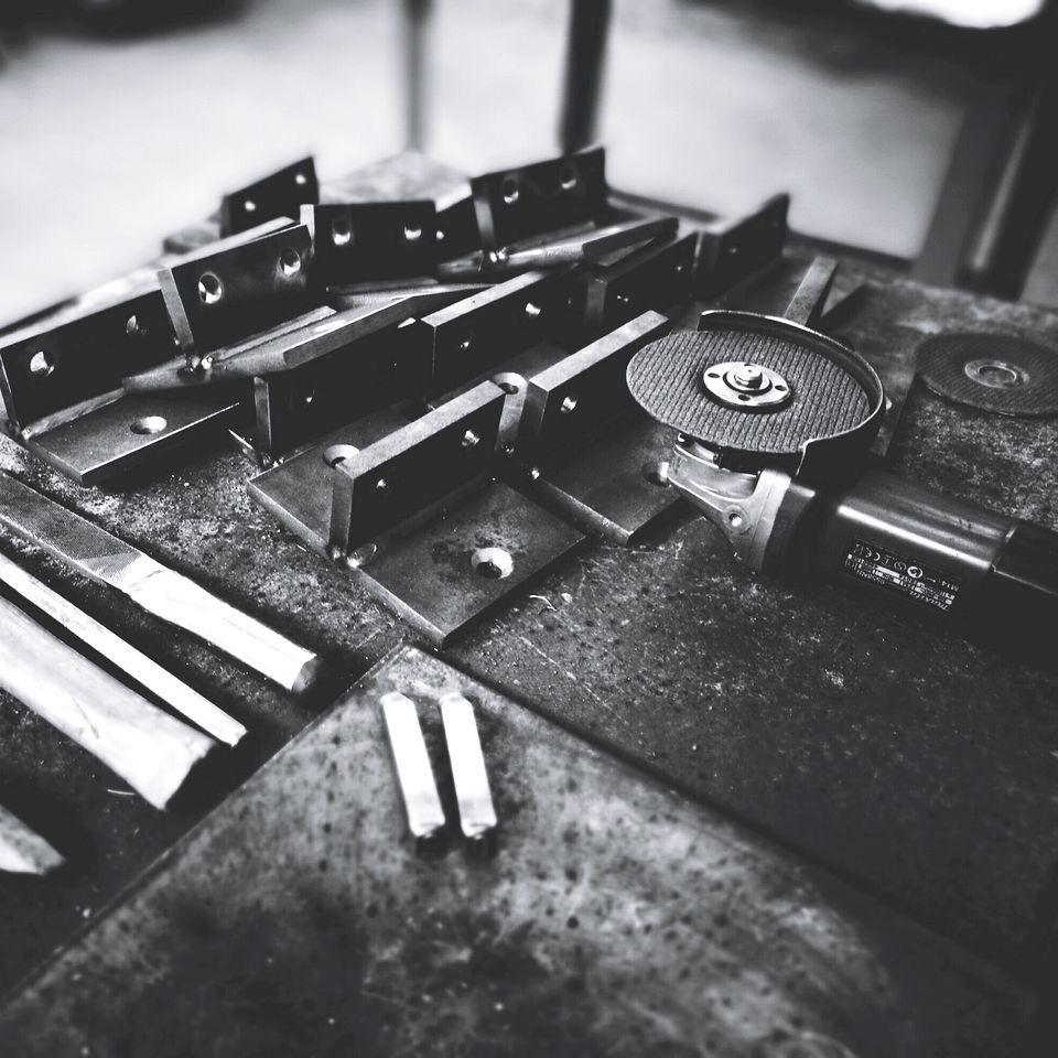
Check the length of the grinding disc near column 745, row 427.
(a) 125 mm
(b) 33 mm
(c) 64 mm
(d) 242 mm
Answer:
a
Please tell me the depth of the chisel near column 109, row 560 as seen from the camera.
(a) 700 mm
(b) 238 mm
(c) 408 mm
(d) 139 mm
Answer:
a
